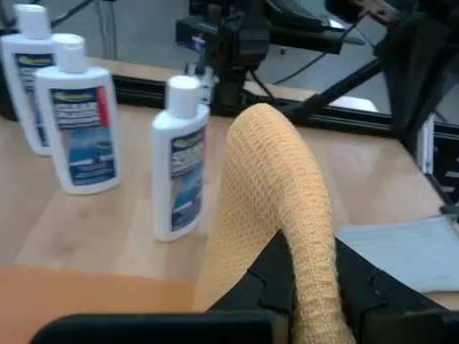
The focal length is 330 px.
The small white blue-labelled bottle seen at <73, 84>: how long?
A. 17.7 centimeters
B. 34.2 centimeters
A. 17.7 centimeters

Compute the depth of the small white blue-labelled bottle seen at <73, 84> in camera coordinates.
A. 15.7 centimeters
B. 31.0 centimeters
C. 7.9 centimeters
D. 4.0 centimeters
B. 31.0 centimeters

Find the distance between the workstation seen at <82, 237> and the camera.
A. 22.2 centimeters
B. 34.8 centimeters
B. 34.8 centimeters

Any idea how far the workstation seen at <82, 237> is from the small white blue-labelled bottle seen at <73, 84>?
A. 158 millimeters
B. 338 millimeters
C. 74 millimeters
A. 158 millimeters

